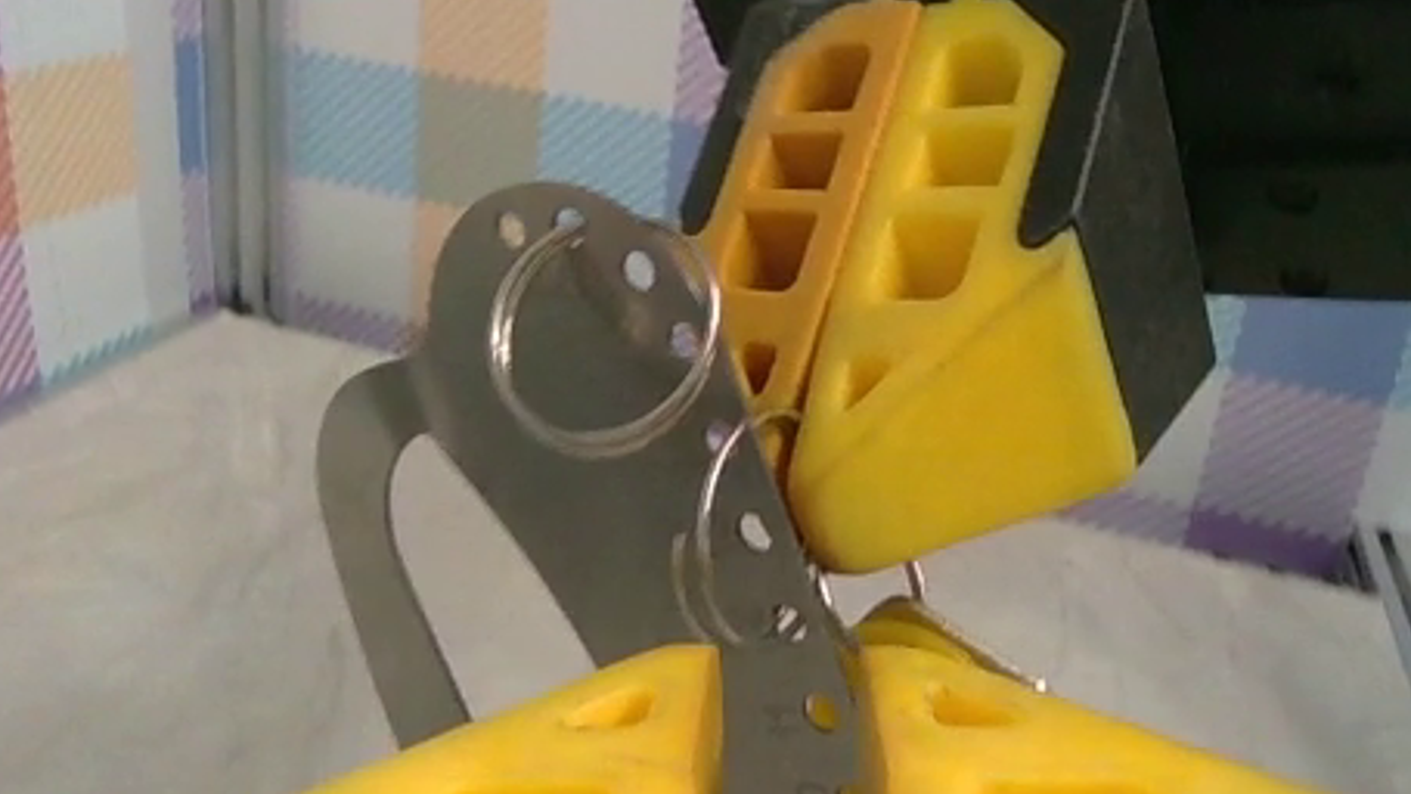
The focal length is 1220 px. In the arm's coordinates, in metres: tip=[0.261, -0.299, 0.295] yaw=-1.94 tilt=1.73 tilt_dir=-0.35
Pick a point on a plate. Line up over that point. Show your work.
Plate: at (534, 407)
Going straight down, the gripper lands: below the image
Offset right in the image ≈ -0.027 m
Offset up in the image ≈ 0.038 m
Image right, in the arm's axes = (cos(yaw), sin(yaw)) = (cos(-1.94), sin(-1.94)) = (-0.361, -0.933)
Image up, in the arm's axes = (-sin(yaw), cos(yaw)) = (0.933, -0.361)
Move = offset right × image right + offset up × image up = -0.027 × (-0.361, -0.933) + 0.038 × (0.933, -0.361) = (0.045, 0.011) m
New position = tip + move = (0.261, -0.299) + (0.045, 0.011) = (0.306, -0.288) m
Distance to move = √(0.045² + 0.011²) = 0.046 m
Already lined up (within 0.02 m)? 0.046 ≥ 0.02, so no
